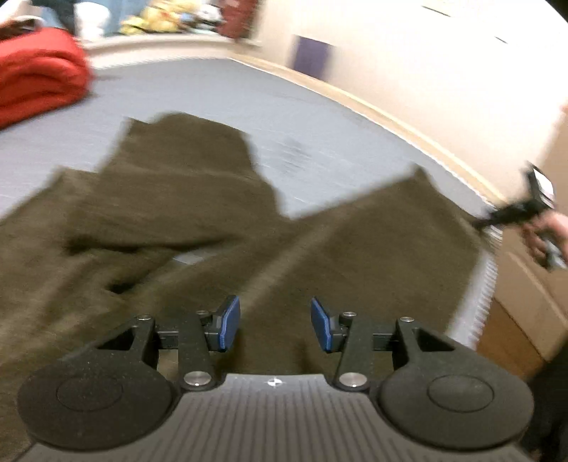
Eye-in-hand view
Measured point to point, the olive corduroy pants at pixel (170, 213) and the spot at pixel (378, 76) are 1.299 m apart.
Taking depth into account, the spot at pixel (144, 247) and the spot at pixel (70, 181) are 0.171 m apart.
The photo places the olive corduroy pants at pixel (170, 213) at a depth of 0.267 m.
The spot at pixel (144, 247) appears at a camera distance of 0.229 m.
From the viewpoint of this photo, the spot at pixel (408, 73) is 0.973 m away.
The camera depth at the spot at pixel (126, 207) is 0.254 m.
As for the spot at pixel (293, 39) and the spot at pixel (70, 181), the farther away is the spot at pixel (293, 39).
The range from the camera to the spot at pixel (431, 112) is 0.987 m.
